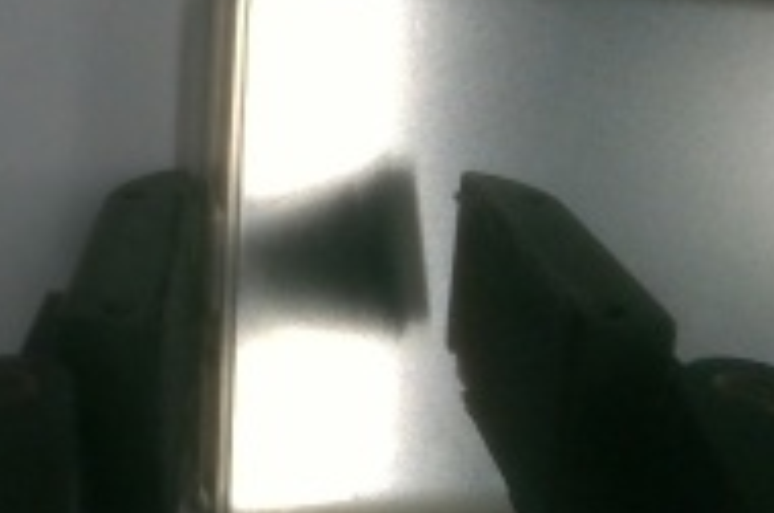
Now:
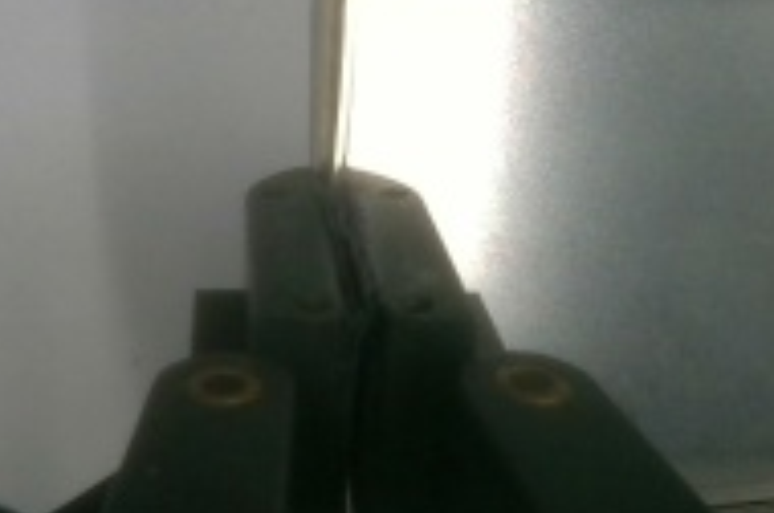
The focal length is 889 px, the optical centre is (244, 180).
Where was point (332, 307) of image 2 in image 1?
on the gripper
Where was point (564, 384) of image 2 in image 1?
on the gripper
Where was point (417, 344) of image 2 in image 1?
on the gripper
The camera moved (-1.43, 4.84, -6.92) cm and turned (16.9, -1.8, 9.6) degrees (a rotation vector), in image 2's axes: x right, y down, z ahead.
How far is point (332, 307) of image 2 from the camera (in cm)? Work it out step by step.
Same point in image 1: it moves with the camera, so can't triangulate
Estimated depth ~ 7.3 cm
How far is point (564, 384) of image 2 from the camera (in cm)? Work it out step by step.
Same point in image 1: it moves with the camera, so can't triangulate
Estimated depth ~ 6.8 cm
